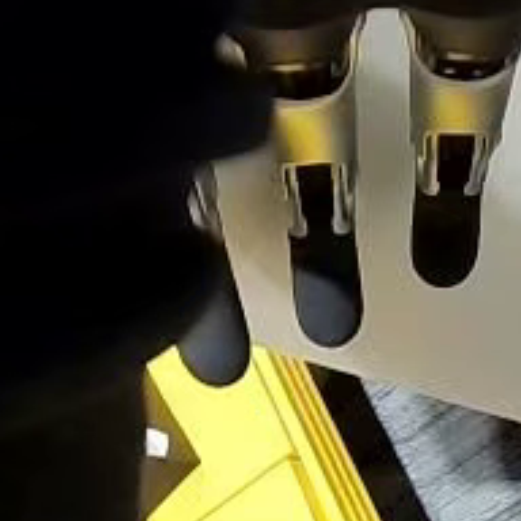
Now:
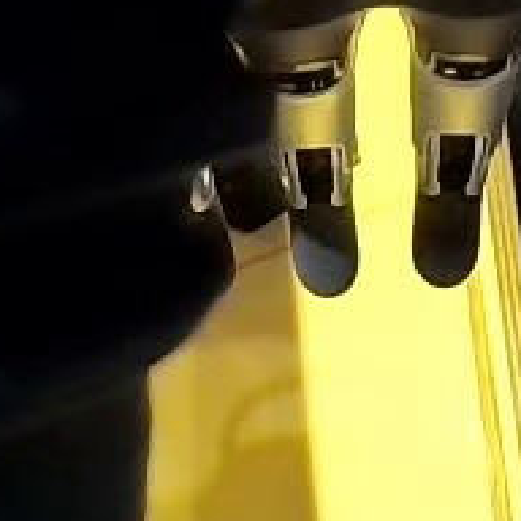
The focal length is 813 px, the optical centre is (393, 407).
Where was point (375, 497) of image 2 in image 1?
out of view
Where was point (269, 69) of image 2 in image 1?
on the gripper
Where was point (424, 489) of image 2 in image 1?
out of view
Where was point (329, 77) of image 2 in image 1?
on the gripper
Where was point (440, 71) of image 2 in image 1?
on the gripper
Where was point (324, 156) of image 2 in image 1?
on the gripper
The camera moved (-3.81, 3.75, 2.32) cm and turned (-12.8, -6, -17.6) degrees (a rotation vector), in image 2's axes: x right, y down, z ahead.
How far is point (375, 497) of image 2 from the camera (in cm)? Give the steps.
In image 1: out of view, so can't triangulate
Estimated depth ≈ 46.8 cm
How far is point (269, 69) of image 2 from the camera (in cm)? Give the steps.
In image 1: it moves with the camera, so can't triangulate
Estimated depth ≈ 10.2 cm
